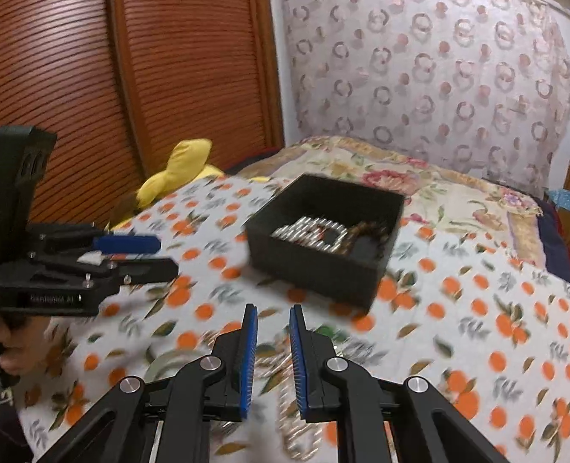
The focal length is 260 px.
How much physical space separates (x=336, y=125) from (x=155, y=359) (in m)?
2.20

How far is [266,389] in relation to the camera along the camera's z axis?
167 millimetres

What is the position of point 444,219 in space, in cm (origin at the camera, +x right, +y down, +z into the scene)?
(57.3, -5.3, 81.5)

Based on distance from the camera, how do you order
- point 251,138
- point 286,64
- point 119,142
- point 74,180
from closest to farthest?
point 74,180
point 119,142
point 251,138
point 286,64

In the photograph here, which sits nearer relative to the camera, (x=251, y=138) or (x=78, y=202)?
(x=78, y=202)

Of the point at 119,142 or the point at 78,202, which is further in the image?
the point at 119,142

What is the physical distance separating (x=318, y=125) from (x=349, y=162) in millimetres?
1127

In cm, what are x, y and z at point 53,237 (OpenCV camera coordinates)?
(-17.5, 0.1, 14.2)

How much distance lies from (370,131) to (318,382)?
2.16 metres

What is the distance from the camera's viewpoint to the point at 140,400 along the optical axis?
0.06 m

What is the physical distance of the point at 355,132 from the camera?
200.7 cm

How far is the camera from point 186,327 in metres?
0.22

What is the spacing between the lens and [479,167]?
5.070 feet

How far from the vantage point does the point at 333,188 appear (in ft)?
1.01

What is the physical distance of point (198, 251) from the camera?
0.30 m

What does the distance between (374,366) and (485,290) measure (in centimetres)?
15.7

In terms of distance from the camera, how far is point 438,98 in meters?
1.48
